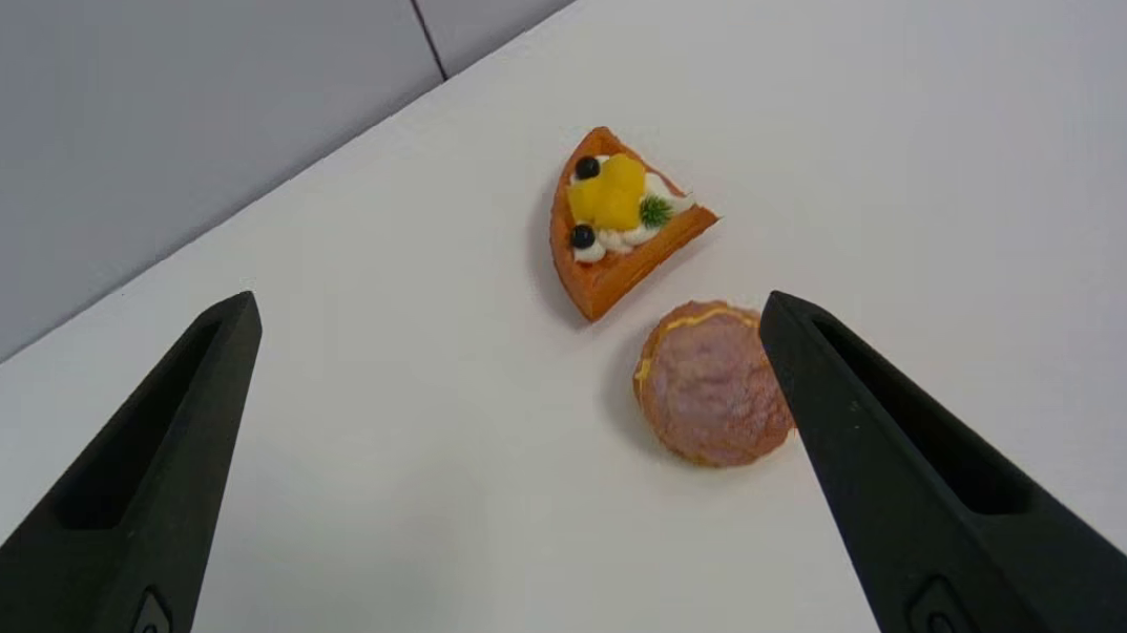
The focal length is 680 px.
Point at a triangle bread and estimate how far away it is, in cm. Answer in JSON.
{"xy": [614, 226], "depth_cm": 33.4}
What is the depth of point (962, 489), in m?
0.084
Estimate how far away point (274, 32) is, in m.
0.384
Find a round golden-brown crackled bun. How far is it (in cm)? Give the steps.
Location: (710, 384)
Opposite edges: (681, 306), (733, 467)
Apparent span = sqrt((733 - 681)^2 + (467 - 306)^2) = 169 px
True span: about 7.4 cm
Depth = focal length * true span / apparent span = 680 * 7.4 / 169 = 29.8 cm
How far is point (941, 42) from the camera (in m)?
0.373
